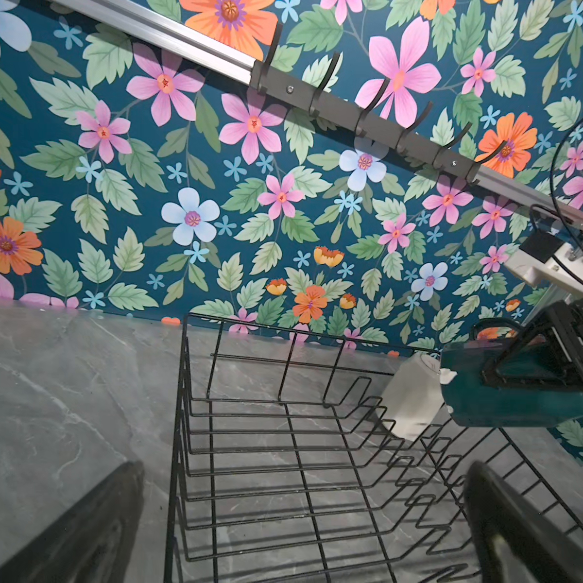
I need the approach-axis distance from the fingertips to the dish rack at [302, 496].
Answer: 20 cm in the pointing direction.
